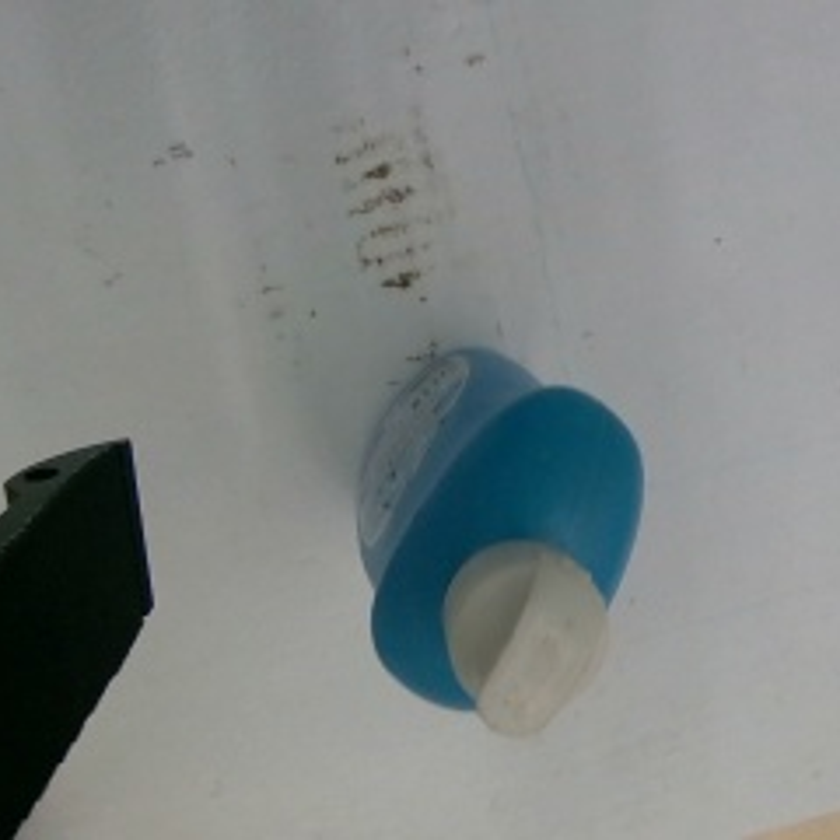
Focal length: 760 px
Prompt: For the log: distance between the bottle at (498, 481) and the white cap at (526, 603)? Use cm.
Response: My estimate is 3.3 centimeters.

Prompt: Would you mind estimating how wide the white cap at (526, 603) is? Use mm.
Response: Around 32 millimeters, I'd say.

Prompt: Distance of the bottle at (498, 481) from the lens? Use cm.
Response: That's 16.9 centimeters.

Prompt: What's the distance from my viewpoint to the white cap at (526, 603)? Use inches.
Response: I'd say 5.7 inches.

